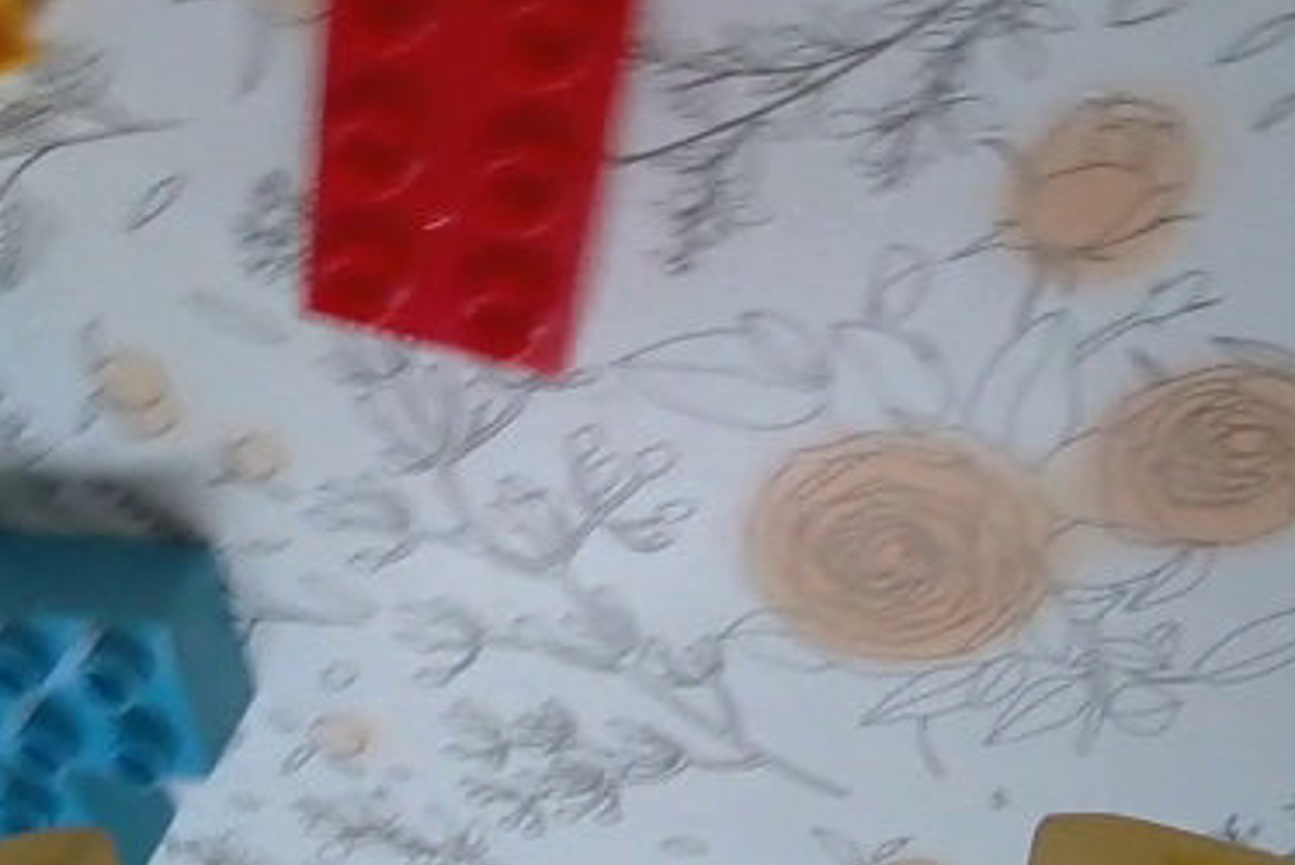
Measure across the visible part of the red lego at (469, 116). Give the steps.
Actual size ≈ 3.1 cm
Endpoints: (321, 86), (610, 146)
Apparent size = √((610 − 321)² + (146 − 86)²) = 295 px
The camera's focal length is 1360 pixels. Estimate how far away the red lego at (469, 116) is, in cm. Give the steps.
Distance = focal length × actual size / apparent size = 1360 × 3.1 / 295 = 14.3 cm
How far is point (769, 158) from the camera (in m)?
0.15
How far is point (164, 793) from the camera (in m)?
0.24
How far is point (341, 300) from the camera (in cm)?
15.2
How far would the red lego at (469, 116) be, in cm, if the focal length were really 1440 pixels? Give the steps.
Distance = focal length × actual size / apparent size = 1440 × 3.1 / 295 = 15.1 cm
